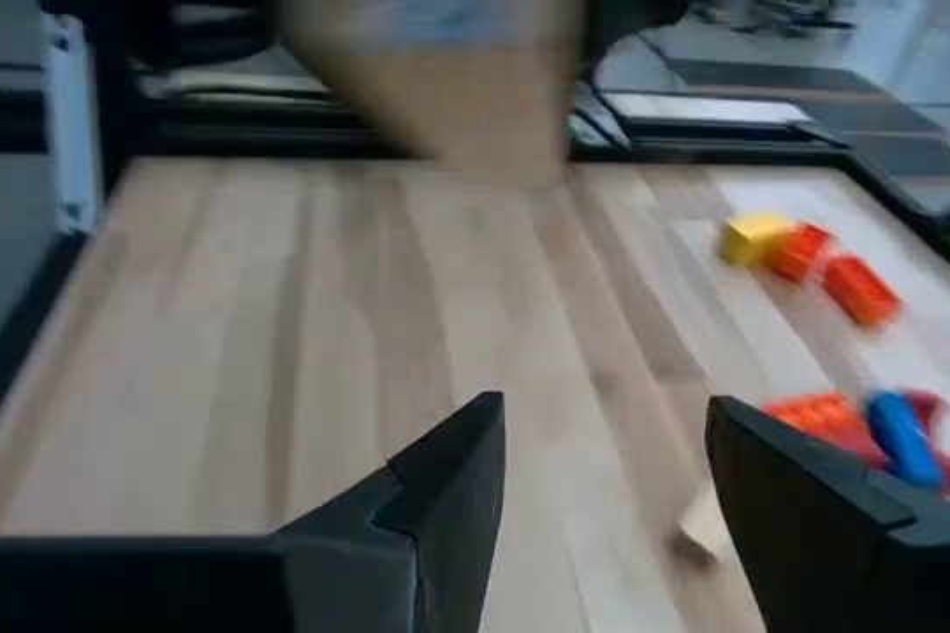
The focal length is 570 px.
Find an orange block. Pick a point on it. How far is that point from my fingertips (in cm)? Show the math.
Where the fingertips would meet: pixel (613, 413), depth ≈ 10.9 cm
Orange block: pixel (857, 289), depth ≈ 46.1 cm
Forward = object depth − fingertip depth = 46.1 − 10.9 = 35.2 cm
Right of the fingertips ≈ 23.2 cm
Down from the fingertips ≈ -4.0 cm
Distance = √(forward² + right² + down²) = √(35.2² + 23.2² + (-4.0)²) = 42.3 cm
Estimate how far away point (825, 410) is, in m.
0.350
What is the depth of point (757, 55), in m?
4.129
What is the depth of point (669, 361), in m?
0.397
